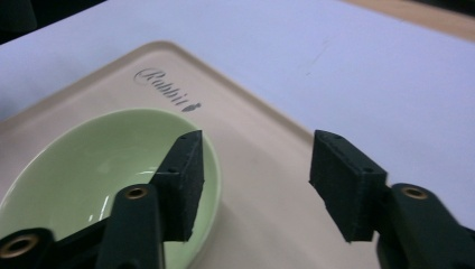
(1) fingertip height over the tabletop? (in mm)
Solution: ~86 mm
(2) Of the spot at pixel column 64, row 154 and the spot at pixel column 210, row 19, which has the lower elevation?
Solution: the spot at pixel column 210, row 19
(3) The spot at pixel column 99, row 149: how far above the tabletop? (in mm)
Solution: ~38 mm
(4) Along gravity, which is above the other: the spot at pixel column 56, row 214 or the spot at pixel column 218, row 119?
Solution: the spot at pixel column 56, row 214
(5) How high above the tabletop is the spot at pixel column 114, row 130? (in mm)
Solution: ~46 mm
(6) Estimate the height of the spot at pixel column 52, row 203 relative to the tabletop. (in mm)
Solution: ~32 mm
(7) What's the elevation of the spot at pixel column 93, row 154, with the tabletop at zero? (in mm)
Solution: ~37 mm
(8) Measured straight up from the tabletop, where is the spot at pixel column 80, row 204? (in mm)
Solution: ~17 mm
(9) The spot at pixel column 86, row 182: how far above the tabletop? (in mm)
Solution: ~24 mm
